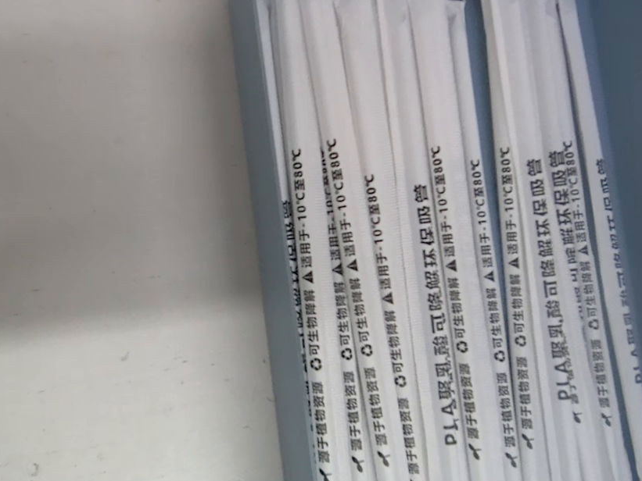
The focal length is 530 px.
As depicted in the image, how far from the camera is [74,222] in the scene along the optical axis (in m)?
0.17

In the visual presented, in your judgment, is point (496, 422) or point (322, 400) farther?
point (496, 422)

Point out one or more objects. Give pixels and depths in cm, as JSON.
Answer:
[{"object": "straws", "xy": [447, 254], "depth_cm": 23.2}]

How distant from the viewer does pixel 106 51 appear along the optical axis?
17.8 cm

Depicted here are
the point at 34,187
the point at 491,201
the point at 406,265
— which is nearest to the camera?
the point at 34,187

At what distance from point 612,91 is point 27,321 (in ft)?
0.87

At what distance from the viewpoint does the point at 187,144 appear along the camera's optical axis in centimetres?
19.0

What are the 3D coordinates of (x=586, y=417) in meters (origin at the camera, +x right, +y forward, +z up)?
(0.103, 0.256, -0.068)

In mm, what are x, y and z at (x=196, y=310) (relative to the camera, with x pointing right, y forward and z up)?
(-46, 189, -24)

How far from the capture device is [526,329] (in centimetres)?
24.8

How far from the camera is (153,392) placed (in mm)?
180

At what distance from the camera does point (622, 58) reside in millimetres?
271

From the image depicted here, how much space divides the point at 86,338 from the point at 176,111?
0.09m

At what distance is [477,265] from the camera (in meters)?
0.24

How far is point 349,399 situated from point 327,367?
0.01 m

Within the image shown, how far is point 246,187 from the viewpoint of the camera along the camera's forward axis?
0.20 m

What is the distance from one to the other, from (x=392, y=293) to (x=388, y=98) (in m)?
0.07

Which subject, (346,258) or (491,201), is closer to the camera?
(346,258)
